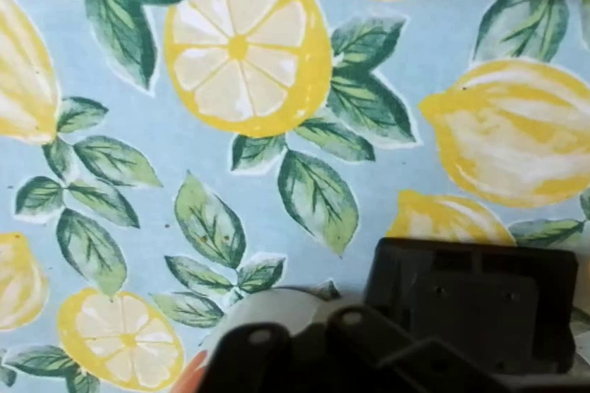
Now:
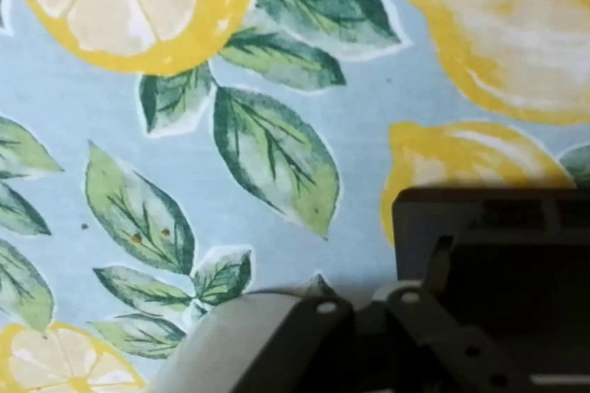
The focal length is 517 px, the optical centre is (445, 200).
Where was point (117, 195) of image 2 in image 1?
[197, 208]
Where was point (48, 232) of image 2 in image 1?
[138, 226]
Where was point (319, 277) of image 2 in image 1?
[330, 283]
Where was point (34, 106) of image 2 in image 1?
[153, 142]
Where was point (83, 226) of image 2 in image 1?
[166, 226]
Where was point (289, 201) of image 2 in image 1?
[320, 228]
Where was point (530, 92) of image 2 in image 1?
[495, 183]
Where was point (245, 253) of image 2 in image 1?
[281, 259]
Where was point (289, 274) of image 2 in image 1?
[309, 277]
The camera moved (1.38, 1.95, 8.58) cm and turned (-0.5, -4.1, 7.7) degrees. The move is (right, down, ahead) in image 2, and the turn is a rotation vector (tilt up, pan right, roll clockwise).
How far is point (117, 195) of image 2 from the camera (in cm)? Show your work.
Match in image 1: (197, 208)
Lens distortion: small
Without the rotation = (197, 208) rotated by (0.5, 4.1, -7.7) degrees = (244, 233)
Disparity in x = 244 − 117 = 127 px
Pixels from centre = 244 − 445 = -201 px
Depth = (focal length × move right − pixels from centre × move ahead) ÷ disparity = (517 × 1.38 − (-201) × 8.58) ÷ 127 = (713.46 − (-1724.58)) ÷ 127 = 2438.04 ÷ 127 = 19.2 cm
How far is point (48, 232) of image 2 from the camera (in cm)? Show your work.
Match in image 1: (138, 226)
Lens distortion: small
Without the rotation = (138, 226) rotated by (0.5, 4.1, -7.7) degrees = (192, 257)
Disparity in x = 192 − 48 = 144 px
Pixels from centre = 192 − 445 = -253 px
Depth = (focal length × move right − pixels from centre × move ahead) ÷ disparity = (517 × 1.38 − (-253) × 8.58) ÷ 144 = (713.46 − (-2170.74)) ÷ 144 = 2884.2 ÷ 144 = 20.0 cm
